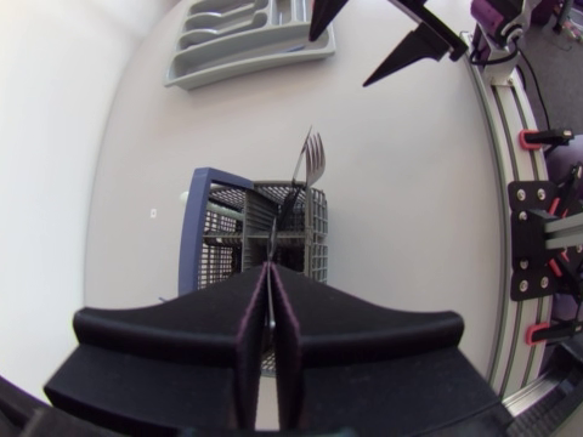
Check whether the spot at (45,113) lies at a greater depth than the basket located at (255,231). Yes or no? Yes.
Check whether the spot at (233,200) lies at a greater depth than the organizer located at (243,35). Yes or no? No.
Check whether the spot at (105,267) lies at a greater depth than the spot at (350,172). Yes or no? Yes.
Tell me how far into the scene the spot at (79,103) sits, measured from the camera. 53.7 centimetres.
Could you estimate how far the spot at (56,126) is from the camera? Its depth is about 47.7 centimetres.
